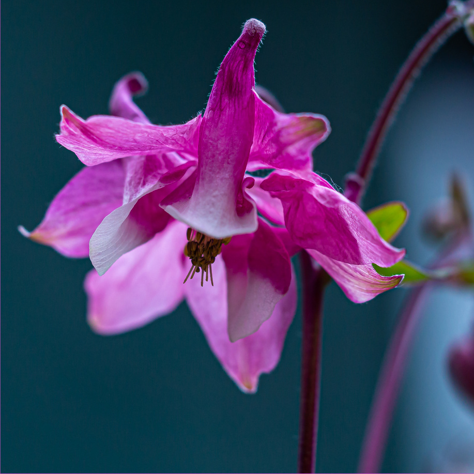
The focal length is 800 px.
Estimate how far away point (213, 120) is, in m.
0.097
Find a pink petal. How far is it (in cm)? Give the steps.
Position in the image: (225, 148)
Edges: (210, 235), (250, 19)
Span in the image = √((250 − 210)² + (235 − 19)²) = 220 px
Actual span ≈ 2.7 cm
Depth = focal length × actual span / span in the image = 800 × 2.7 / 220 = 9.8 cm
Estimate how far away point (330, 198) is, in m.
0.095
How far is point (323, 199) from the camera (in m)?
0.095
